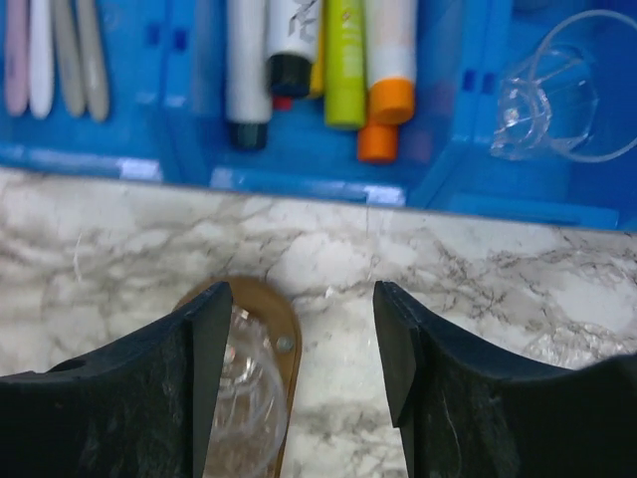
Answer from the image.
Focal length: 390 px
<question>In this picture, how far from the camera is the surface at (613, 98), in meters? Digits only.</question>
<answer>0.274</answer>
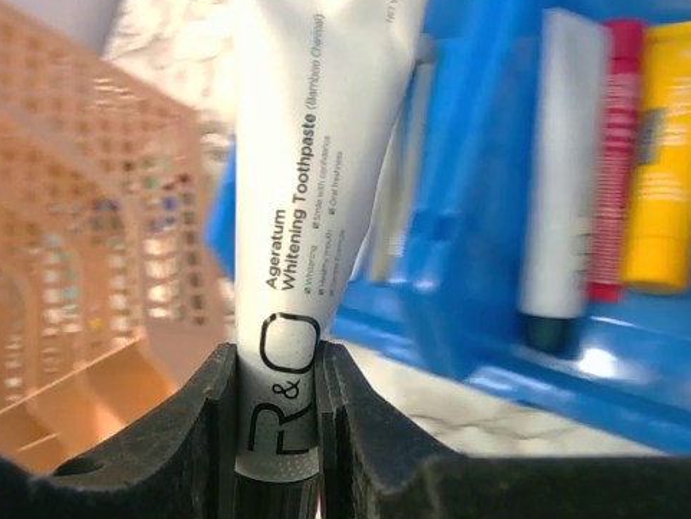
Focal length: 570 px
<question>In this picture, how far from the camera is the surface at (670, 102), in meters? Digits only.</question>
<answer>0.300</answer>
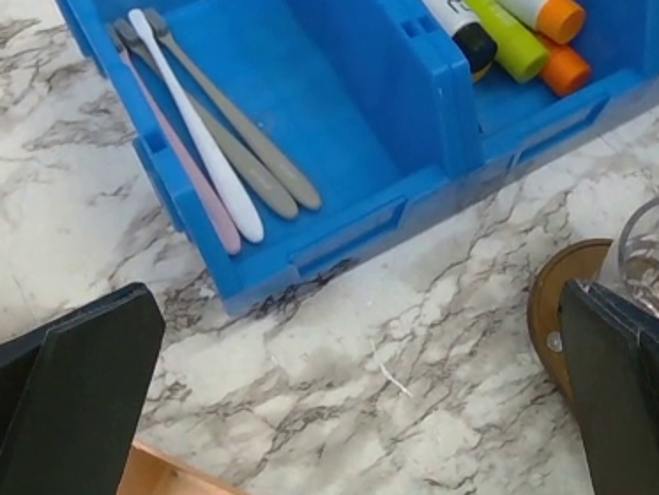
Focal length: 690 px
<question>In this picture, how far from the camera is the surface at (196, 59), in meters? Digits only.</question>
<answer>0.472</answer>
